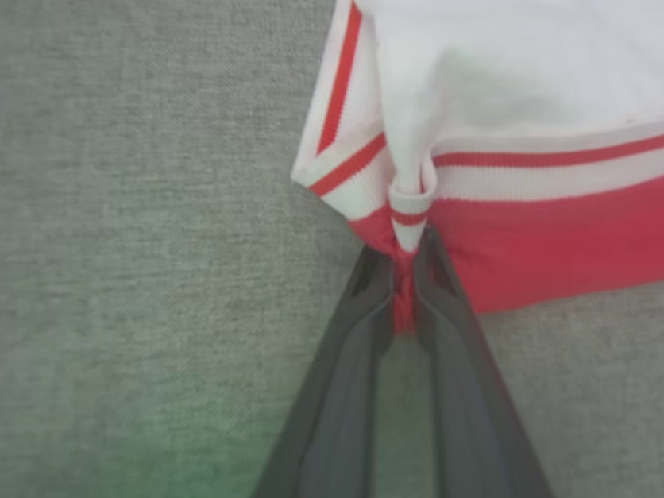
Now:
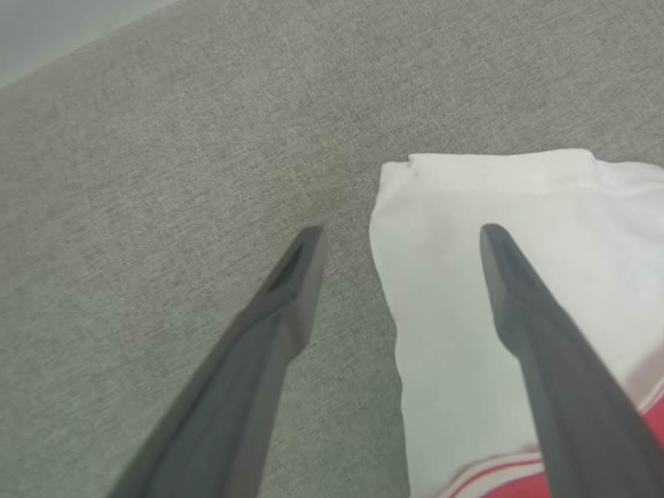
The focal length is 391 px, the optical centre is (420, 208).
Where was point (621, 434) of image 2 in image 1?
on the gripper
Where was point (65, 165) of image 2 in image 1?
out of view
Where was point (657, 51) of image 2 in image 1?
out of view
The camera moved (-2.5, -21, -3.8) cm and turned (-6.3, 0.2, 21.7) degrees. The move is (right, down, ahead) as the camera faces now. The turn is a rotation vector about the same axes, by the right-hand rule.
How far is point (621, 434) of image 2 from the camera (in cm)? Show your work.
In image 1: it moves with the camera, so can't triangulate
Depth ~ 5.5 cm
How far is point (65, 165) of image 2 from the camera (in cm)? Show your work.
In image 1: out of view, so can't triangulate
Depth ~ 16.7 cm
